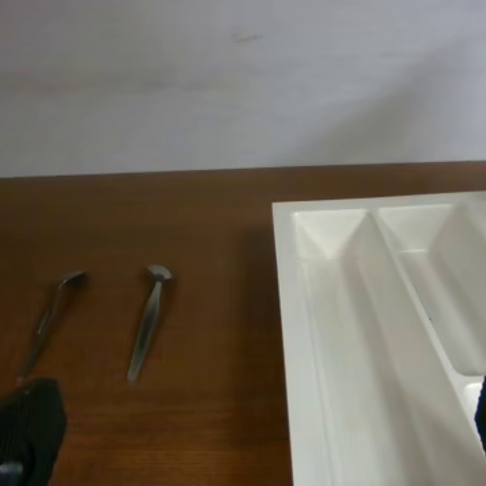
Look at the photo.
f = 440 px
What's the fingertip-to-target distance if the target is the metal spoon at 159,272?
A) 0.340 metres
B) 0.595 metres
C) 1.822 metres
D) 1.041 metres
A
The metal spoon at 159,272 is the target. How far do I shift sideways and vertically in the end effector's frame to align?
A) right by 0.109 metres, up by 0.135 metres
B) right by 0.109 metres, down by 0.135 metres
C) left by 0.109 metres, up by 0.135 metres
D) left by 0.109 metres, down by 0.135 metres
D
